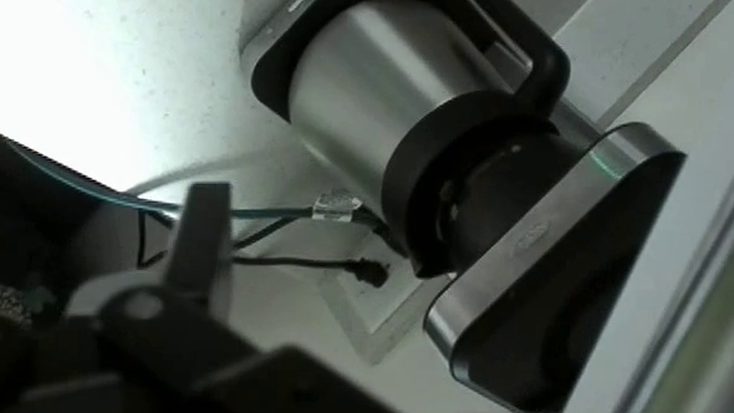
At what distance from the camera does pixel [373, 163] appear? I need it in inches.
Depth: 25 in.
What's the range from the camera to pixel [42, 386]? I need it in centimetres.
Somewhere near 11 cm.
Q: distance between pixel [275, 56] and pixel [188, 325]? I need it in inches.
roughly 23 in
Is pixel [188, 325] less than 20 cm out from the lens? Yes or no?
yes
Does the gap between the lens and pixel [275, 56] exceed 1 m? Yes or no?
no
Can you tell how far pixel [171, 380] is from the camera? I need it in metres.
About 0.10 m from the camera.
